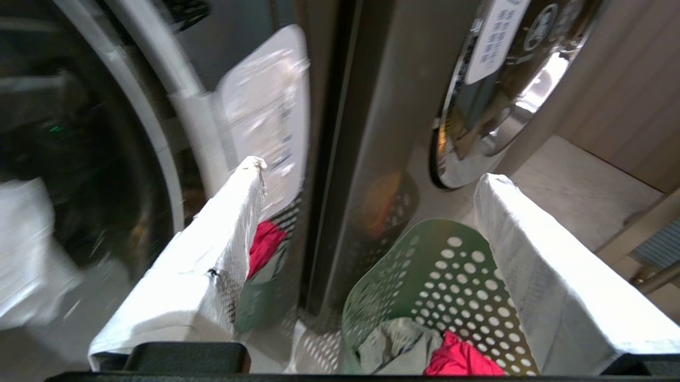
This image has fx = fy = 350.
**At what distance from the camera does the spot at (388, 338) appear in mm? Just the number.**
649

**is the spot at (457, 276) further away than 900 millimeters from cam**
nope

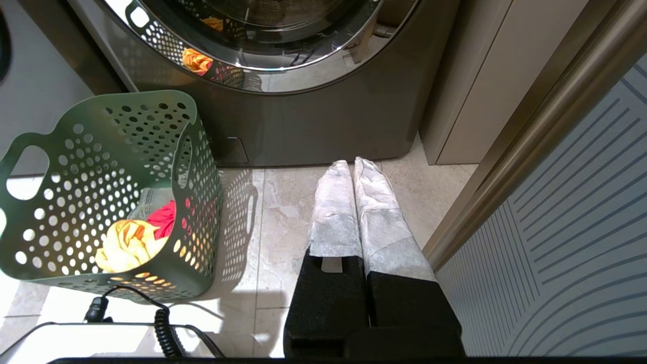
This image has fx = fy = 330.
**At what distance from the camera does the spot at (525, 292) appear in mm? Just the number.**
411

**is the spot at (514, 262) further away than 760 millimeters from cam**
nope

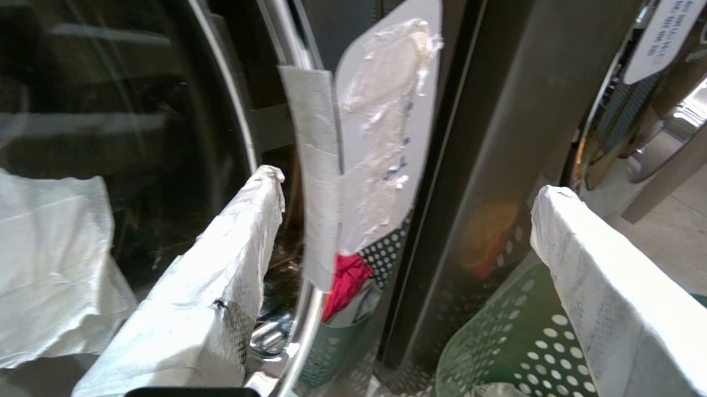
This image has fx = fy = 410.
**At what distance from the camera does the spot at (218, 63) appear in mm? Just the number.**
173

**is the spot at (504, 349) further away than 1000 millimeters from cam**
nope

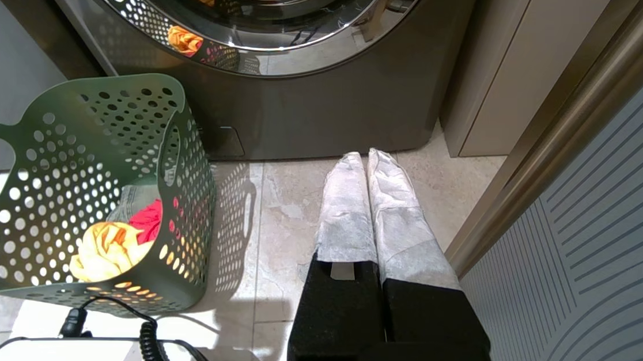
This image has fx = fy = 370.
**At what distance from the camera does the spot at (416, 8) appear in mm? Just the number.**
575

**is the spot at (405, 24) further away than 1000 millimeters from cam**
nope

